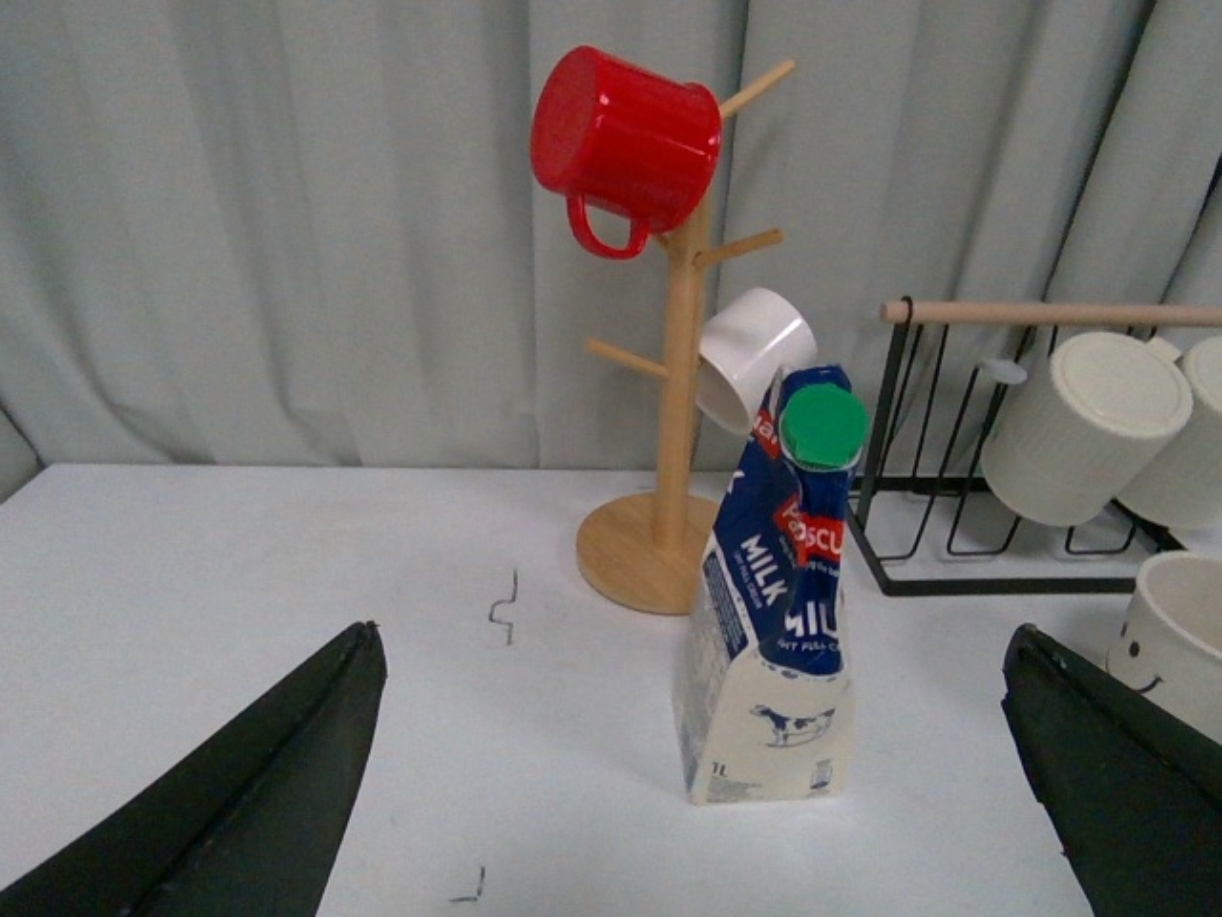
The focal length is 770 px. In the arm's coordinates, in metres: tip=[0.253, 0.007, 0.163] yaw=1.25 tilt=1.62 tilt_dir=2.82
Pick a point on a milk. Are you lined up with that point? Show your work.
Milk: pixel (774, 616)
Where the gripper would land if lowered vertically: below the picture
Offset right in the picture: about 0.062 m
Offset up in the picture: about 0.168 m
Picture right, in the arm's axes = (cos(yaw), sin(yaw)) = (cos(1.25), sin(1.25)) = (0.315, 0.949)
Picture up, in the arm's axes = (-sin(yaw), cos(yaw)) = (-0.949, 0.315)
Move = offset right * picture right + offset up * picture up = 0.062 * (0.315, 0.949) + 0.168 * (-0.949, 0.315) = (-0.140, 0.112) m
Goal = tip + move = (0.253, 0.007) + (-0.140, 0.112) = (0.113, 0.119) m
Distance to move = sqrt((-0.140)^2 + 0.112^2) = 0.179 m
Lined up (within 0.02 m)? 0.179 >= 0.02, so no
